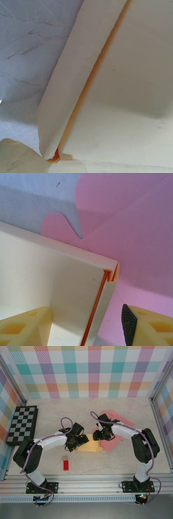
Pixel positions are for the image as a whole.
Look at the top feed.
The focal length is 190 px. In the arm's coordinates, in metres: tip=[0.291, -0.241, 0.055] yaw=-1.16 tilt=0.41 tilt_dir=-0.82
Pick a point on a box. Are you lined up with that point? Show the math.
Box: at (147, 70)
Spot straight below the gripper: (84, 136)
Gap right in the picture ≈ 0.034 m
Gap up in the picture ≈ 0.031 m
Picture right, in the arm's axes = (cos(yaw), sin(yaw)) = (cos(-1.16), sin(-1.16)) = (0.399, -0.917)
Picture up, in the arm's axes = (-sin(yaw), cos(yaw)) = (0.917, 0.399)
Move = gap right × picture right + gap up × picture up = 0.034 × (0.399, -0.917) + 0.031 × (0.917, 0.399) = (0.042, -0.019) m
Target = tip + move = (0.291, -0.241) + (0.042, -0.019) = (0.333, -0.260) m
Distance to move = √(0.042² + (-0.019)²) = 0.046 m
Lined up (within 0.02 m)? 0.046 ≥ 0.02, so no
